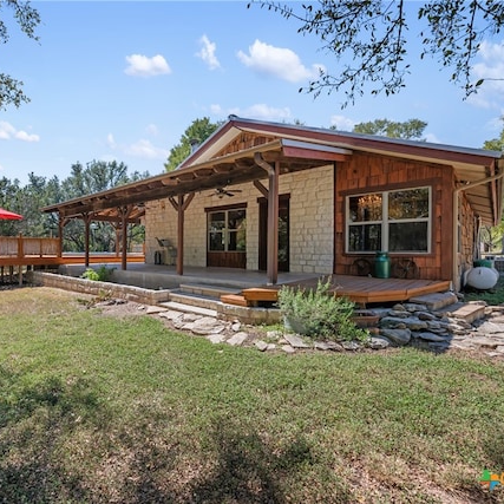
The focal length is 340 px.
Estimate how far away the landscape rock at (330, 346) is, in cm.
439.5
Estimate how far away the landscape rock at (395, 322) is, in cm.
497.7
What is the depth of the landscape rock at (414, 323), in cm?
487.1
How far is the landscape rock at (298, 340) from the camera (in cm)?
454.7
